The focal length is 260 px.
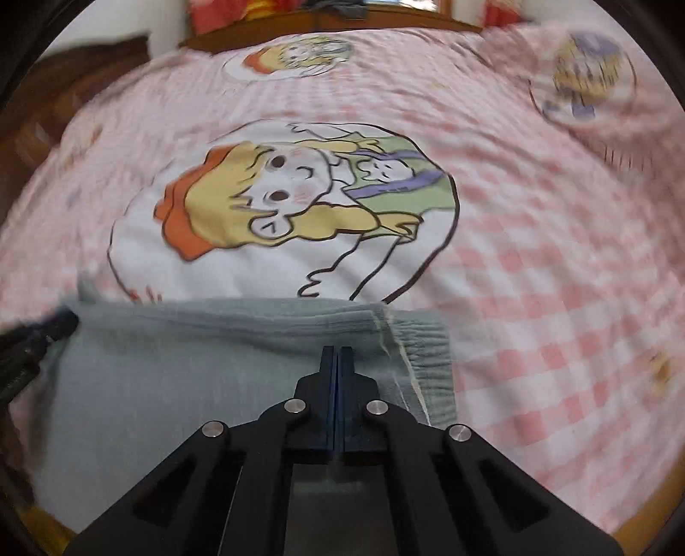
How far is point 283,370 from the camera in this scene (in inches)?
4.45

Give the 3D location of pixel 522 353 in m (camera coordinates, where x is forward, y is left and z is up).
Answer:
(0.114, -0.095, -0.035)

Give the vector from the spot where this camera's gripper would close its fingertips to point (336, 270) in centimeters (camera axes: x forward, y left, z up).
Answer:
(2.4, 0.5, 4.7)

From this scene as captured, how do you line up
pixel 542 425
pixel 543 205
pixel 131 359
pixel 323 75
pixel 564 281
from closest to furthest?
pixel 542 425 < pixel 131 359 < pixel 564 281 < pixel 543 205 < pixel 323 75

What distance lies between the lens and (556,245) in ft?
0.489

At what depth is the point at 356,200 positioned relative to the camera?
18.9 cm

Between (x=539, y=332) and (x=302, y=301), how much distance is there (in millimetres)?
134

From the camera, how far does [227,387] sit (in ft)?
0.359

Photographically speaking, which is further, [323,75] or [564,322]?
[323,75]

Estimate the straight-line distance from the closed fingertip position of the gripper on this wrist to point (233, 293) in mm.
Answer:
76

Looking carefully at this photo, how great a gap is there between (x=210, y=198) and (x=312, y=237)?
0.365 ft

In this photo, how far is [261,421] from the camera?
6.8 centimetres

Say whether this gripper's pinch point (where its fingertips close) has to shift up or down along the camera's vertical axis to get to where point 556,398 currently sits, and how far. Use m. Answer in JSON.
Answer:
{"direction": "down", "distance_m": 0.022}

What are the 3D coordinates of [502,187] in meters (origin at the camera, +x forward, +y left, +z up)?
(0.193, -0.143, 0.089)

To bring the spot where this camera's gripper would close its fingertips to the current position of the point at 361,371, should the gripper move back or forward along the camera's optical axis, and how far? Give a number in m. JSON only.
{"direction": "back", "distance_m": 0.021}

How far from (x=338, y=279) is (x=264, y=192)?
0.360 ft

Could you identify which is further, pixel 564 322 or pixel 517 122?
pixel 517 122

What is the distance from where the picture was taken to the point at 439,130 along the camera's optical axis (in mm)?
246

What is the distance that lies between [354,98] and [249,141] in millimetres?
195

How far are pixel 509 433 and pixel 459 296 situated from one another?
0.256 feet

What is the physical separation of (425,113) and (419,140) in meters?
0.091

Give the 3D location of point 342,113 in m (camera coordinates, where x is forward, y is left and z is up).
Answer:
(0.283, 0.002, 0.223)

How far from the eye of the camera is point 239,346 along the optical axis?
0.118 metres

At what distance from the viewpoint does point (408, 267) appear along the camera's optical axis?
0.490 feet

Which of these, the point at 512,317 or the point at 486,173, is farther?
the point at 486,173

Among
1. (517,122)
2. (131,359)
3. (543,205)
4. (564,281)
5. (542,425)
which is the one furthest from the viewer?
(517,122)

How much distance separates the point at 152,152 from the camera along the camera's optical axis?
0.291 metres
